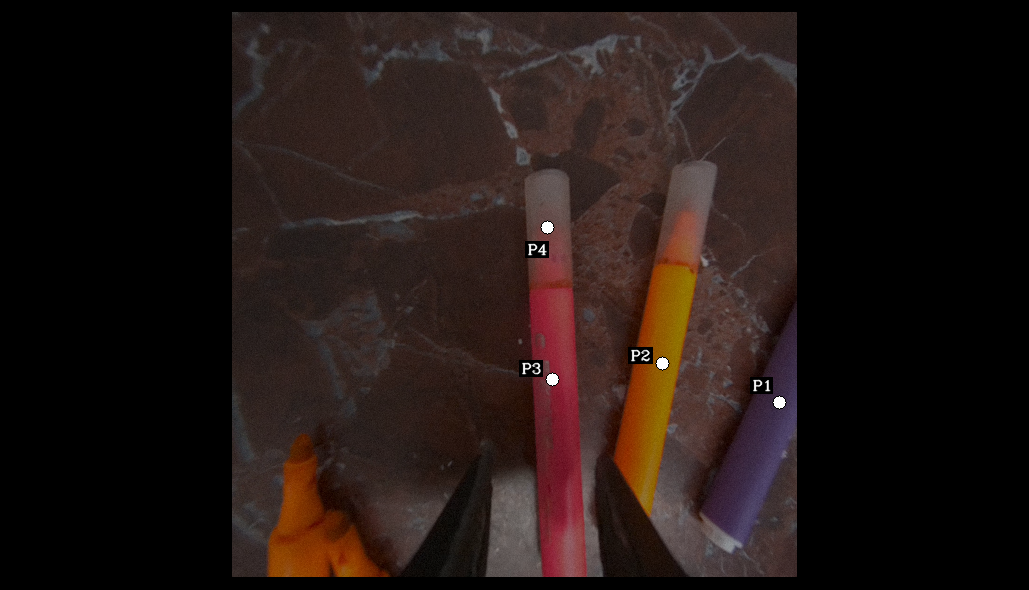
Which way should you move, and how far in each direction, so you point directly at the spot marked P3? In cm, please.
It needs 0.4 cm to the right and 1.8 cm up.
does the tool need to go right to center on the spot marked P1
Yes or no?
Yes.
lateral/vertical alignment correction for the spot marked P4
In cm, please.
Adjust 0.2 cm to the right and 5.9 cm up.
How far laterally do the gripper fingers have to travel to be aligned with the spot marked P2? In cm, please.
4.2 cm to the right, approximately.
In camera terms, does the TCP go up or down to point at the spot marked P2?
Shift up.
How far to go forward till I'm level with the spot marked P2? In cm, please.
The spot marked P2: 2.6 cm.
